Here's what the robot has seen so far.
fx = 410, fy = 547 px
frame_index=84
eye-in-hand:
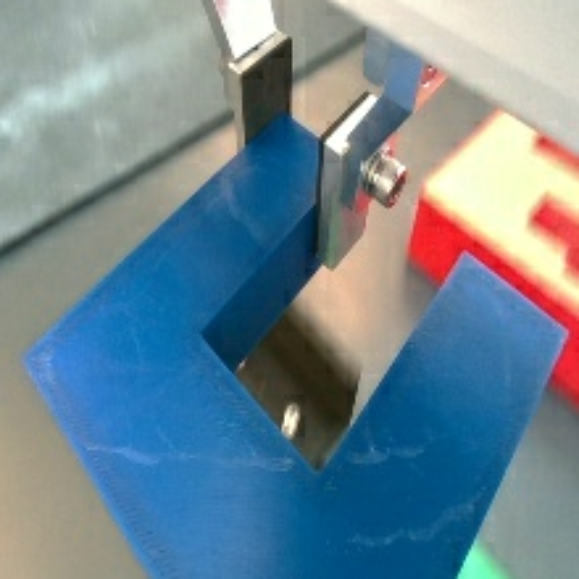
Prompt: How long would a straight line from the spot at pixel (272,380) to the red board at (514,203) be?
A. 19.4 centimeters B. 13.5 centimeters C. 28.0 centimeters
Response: A. 19.4 centimeters

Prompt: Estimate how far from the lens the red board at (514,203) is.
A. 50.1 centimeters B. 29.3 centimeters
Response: B. 29.3 centimeters

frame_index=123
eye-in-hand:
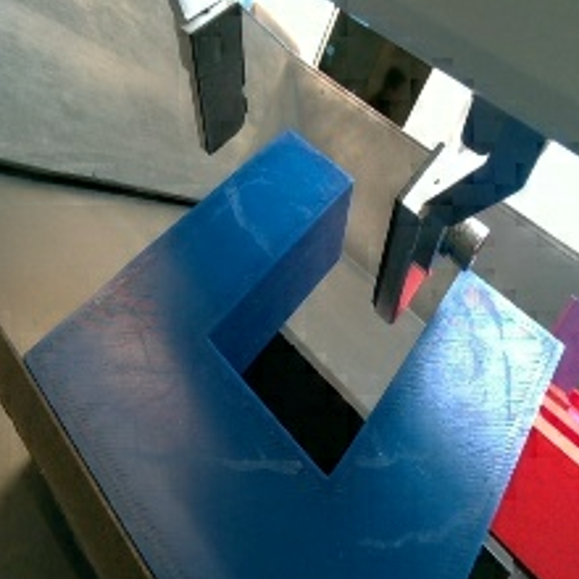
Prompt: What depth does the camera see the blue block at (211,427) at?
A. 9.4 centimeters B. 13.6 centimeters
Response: A. 9.4 centimeters

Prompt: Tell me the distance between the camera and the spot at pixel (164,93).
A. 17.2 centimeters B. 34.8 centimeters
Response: B. 34.8 centimeters

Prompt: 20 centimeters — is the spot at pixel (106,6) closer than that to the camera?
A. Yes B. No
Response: B. No

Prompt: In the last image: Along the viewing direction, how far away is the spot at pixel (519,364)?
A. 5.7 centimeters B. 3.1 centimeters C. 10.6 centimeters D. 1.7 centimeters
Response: C. 10.6 centimeters

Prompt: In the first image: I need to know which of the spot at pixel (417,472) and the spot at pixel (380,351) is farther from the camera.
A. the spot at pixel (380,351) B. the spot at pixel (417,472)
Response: A. the spot at pixel (380,351)

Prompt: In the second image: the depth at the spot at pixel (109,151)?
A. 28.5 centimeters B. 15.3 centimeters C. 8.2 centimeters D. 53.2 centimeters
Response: A. 28.5 centimeters

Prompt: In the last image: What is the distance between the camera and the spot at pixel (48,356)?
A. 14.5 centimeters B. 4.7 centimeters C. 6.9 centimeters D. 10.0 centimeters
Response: D. 10.0 centimeters

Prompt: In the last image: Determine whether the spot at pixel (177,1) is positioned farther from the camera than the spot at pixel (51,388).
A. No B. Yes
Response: B. Yes

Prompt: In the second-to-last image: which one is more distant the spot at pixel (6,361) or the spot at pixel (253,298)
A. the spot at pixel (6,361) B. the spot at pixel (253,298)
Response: A. the spot at pixel (6,361)

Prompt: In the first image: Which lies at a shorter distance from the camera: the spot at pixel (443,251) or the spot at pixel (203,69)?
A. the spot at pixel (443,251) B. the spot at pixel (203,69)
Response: A. the spot at pixel (443,251)

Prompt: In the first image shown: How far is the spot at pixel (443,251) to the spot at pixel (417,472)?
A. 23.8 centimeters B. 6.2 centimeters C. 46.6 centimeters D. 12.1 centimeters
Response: A. 23.8 centimeters

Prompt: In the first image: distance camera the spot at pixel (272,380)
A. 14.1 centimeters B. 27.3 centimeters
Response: B. 27.3 centimeters

